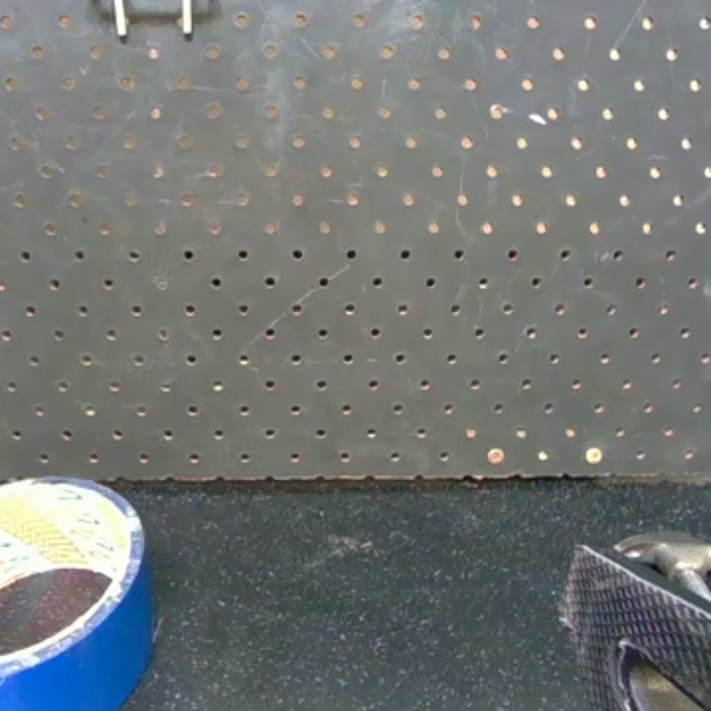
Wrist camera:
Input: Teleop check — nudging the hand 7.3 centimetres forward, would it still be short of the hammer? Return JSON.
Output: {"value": true}
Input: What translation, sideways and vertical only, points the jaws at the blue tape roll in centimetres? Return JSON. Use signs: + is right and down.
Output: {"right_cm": -6.1, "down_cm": 11.5}
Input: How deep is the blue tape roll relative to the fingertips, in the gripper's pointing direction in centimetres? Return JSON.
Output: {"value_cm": 6.3}
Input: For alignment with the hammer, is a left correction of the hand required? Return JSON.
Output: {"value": false}
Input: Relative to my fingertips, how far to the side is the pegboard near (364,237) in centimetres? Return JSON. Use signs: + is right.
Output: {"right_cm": 4.3}
